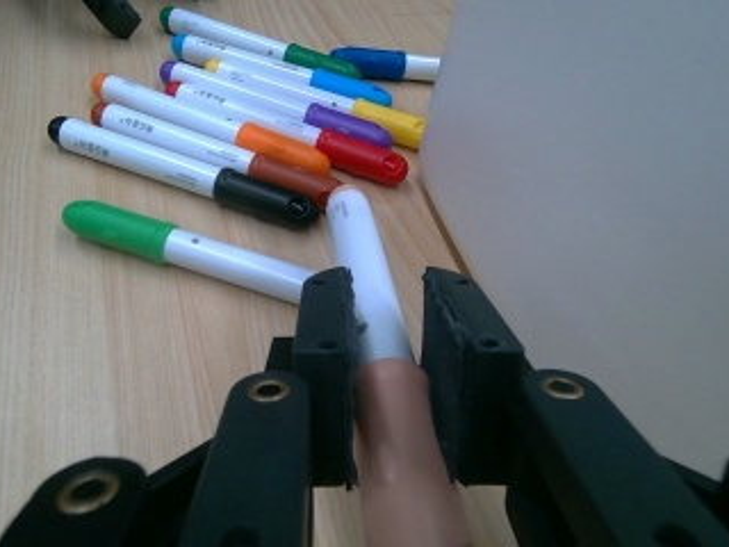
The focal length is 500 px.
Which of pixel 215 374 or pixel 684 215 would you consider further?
pixel 215 374

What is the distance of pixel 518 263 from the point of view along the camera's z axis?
0.178m

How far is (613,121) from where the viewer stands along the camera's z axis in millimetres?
127

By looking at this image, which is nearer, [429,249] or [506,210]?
[506,210]

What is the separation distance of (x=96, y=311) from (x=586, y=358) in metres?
0.174

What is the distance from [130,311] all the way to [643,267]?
172mm

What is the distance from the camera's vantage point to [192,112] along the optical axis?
0.243 metres

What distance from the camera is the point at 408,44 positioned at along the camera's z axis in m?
0.348

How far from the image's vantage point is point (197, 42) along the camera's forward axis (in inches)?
11.15

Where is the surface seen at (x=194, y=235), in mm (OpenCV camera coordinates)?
(-69, -15, 198)

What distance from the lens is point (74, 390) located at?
166mm

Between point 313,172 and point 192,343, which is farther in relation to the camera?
point 313,172

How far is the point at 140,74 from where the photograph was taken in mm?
280

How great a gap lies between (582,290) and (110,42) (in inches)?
11.90

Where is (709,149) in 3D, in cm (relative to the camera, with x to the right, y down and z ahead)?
(7.1, -2.6, 10.4)

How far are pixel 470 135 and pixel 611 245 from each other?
7.7 cm

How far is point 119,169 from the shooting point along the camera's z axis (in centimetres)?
23.2

